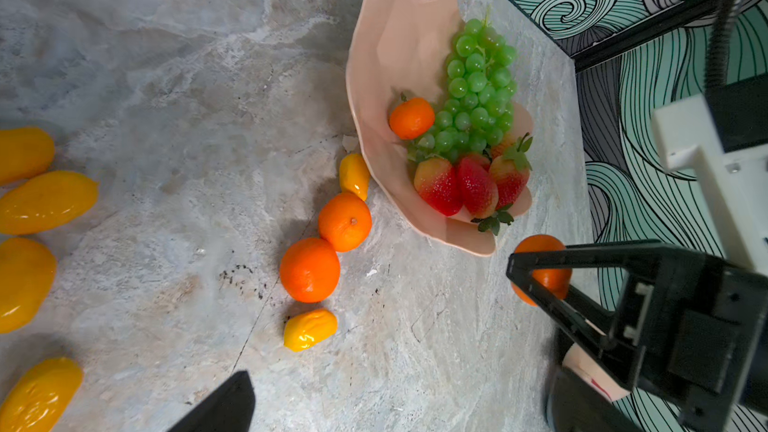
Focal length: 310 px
[request] Quick check: width of the strawberry at (436, 184), in metres? No need to be exact.
[reply] 0.04 metres
[request] How far does the fruit bowl lie from the point of view of this shot, in metres? No need to be exact.
[reply] 0.30 metres
[request] I'd like to know the distance between the strawberry at (436, 184) and the fruit bowl at (408, 21). Answer in metres. No need to be exact.
[reply] 0.15 metres
